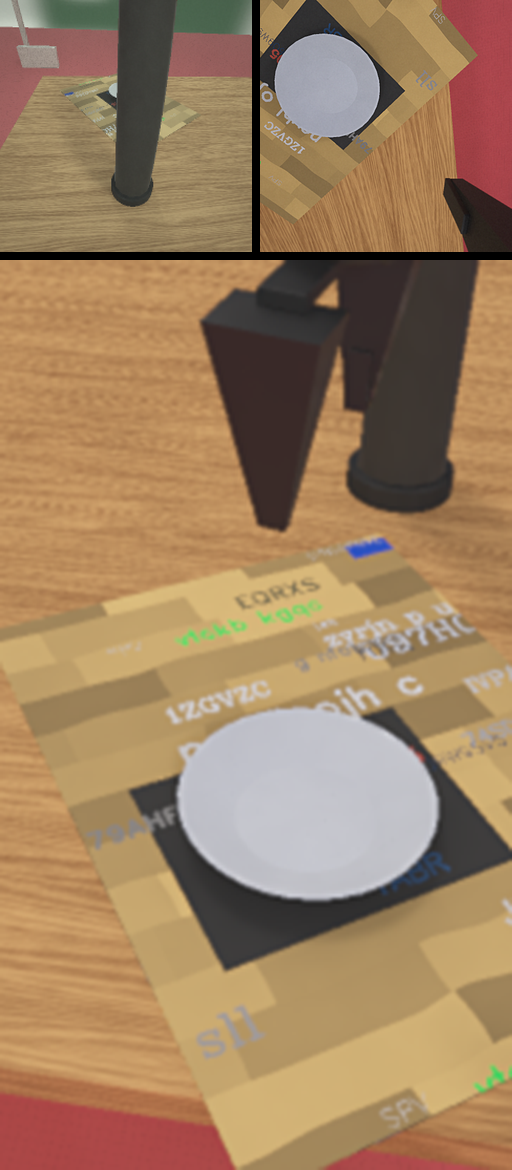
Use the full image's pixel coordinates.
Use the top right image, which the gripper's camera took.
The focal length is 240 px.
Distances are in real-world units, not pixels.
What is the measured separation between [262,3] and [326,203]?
0.330 metres

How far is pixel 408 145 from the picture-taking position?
1.305ft

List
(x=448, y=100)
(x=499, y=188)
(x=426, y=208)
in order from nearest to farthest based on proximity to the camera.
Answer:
(x=448, y=100) → (x=426, y=208) → (x=499, y=188)

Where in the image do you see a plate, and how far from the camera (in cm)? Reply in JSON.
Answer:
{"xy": [326, 85], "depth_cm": 35.0}

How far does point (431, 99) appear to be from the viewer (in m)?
0.371

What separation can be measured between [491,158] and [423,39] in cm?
108.3

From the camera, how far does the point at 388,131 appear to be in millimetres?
385

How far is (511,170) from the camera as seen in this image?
4.229ft

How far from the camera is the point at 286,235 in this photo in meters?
0.455

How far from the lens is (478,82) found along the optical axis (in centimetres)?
110.9

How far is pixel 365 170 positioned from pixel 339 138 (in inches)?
2.94

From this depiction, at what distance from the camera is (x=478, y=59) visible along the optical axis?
1071mm

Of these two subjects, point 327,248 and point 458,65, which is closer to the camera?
point 458,65

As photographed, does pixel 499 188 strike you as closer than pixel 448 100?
No

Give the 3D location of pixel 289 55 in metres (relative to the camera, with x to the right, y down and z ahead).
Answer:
(-0.130, -0.095, 0.316)

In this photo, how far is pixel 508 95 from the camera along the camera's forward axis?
1139 millimetres

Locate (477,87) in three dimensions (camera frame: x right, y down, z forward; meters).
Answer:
(0.422, -0.178, 1.117)

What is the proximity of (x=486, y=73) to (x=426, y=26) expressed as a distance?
2.848 ft
